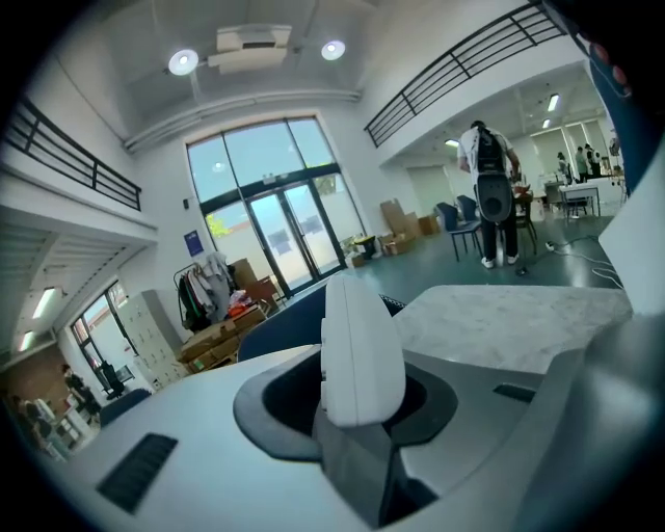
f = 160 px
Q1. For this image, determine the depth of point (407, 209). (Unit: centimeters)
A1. ~478.4 cm

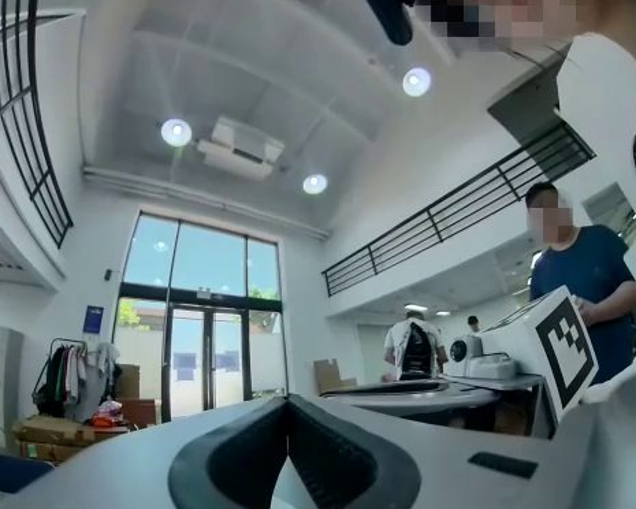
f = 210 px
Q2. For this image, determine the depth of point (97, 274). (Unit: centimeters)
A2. ~246.8 cm

